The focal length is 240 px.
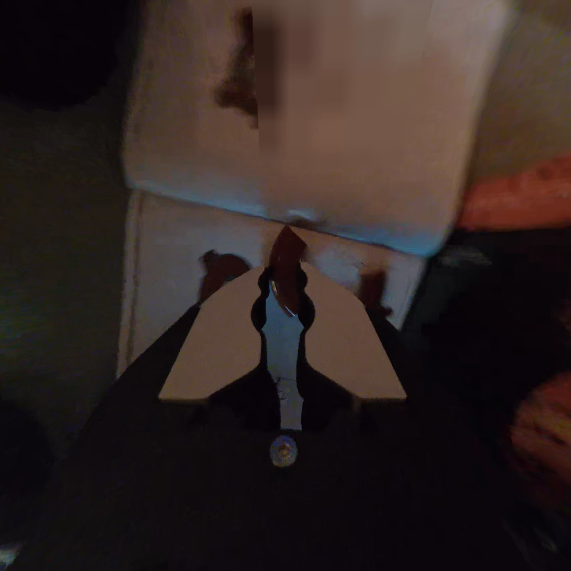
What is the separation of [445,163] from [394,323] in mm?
96

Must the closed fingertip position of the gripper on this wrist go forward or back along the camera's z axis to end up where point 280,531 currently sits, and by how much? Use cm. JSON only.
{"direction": "back", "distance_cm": 10.4}

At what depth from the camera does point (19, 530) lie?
6.87 inches

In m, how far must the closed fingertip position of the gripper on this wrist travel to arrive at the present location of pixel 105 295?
0.115

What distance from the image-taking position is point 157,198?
138 millimetres

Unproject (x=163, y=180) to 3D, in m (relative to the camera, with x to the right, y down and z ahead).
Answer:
(-0.068, -0.058, 0.133)

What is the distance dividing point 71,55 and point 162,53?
0.044 meters

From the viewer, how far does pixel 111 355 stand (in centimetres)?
16.1

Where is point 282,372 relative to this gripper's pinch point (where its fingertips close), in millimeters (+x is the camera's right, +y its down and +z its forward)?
(-1, 70, 20)

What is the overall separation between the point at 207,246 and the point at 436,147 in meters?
0.139

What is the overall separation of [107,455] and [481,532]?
0.072m

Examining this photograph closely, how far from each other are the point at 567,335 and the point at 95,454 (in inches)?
5.08

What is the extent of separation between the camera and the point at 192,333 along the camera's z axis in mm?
83

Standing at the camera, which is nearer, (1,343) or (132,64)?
(132,64)

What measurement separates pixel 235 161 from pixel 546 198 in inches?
5.26

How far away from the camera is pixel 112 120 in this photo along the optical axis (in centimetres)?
13.0

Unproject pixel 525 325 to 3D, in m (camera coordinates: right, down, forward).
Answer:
(0.084, 0.014, 0.083)

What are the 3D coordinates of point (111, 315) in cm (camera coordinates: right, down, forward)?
(-11.2, 1.9, 15.5)

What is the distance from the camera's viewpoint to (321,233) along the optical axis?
0.142 m

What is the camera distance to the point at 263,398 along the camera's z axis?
16.8 cm

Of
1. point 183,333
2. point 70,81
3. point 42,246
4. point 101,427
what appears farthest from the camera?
point 42,246

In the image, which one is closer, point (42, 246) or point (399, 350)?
point (399, 350)

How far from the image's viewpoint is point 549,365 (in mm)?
74

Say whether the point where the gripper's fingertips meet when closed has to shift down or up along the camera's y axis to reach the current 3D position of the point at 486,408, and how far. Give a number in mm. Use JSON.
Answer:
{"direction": "down", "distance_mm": 56}

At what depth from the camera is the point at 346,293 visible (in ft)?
0.334

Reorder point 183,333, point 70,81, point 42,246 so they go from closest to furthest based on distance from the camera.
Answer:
1. point 183,333
2. point 70,81
3. point 42,246
